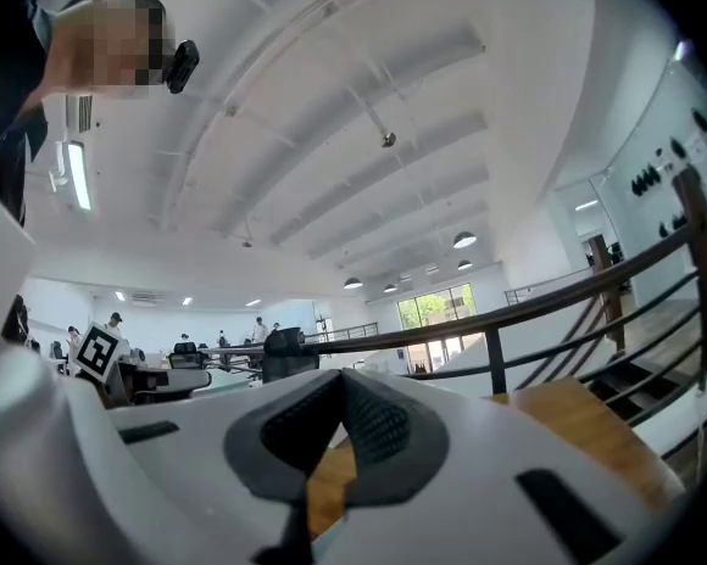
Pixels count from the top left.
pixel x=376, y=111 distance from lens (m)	1.96
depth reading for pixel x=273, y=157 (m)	2.35
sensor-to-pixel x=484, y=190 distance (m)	3.70
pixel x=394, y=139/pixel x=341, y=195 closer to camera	pixel x=394, y=139
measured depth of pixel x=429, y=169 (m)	3.17
